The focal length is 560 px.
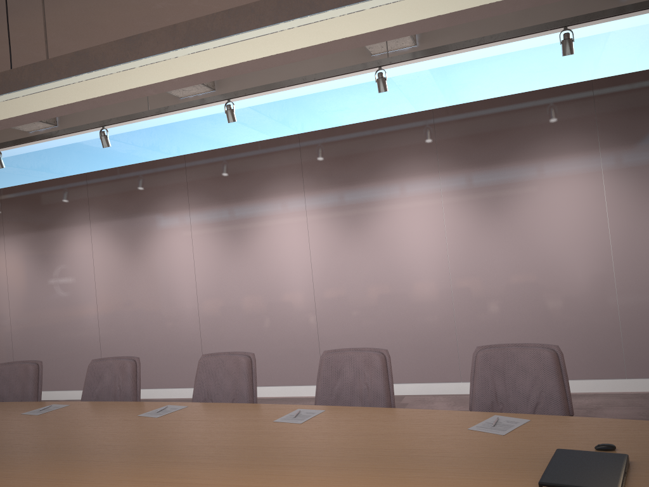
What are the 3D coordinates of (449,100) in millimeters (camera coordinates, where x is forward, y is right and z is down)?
(6285, 1393, -1598)

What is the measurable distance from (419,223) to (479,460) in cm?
419

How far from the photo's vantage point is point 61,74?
8.16ft

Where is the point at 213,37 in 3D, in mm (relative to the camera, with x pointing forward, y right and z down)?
(2227, -441, -815)

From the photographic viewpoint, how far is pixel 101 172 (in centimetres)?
749

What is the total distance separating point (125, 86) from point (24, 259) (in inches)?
252

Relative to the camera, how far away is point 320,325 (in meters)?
6.44

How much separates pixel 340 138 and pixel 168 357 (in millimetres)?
3489

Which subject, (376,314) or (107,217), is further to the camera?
(107,217)

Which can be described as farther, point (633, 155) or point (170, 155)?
point (170, 155)

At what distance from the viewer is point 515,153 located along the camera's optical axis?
226 inches

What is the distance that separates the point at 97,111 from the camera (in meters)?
7.52

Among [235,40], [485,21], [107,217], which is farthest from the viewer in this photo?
[107,217]

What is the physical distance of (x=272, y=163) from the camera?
665 centimetres

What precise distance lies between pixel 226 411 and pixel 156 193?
469 cm

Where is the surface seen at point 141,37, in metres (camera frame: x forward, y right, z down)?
(2.34, -0.76, -0.86)

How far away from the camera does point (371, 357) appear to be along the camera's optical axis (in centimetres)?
341

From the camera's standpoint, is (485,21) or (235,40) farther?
(485,21)

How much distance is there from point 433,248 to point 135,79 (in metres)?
4.13

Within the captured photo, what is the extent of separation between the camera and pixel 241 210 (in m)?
6.79

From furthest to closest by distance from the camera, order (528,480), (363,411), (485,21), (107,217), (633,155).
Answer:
(107,217) > (485,21) > (633,155) > (363,411) > (528,480)

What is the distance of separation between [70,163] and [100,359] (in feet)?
15.4

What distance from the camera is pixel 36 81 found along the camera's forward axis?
2.53 metres
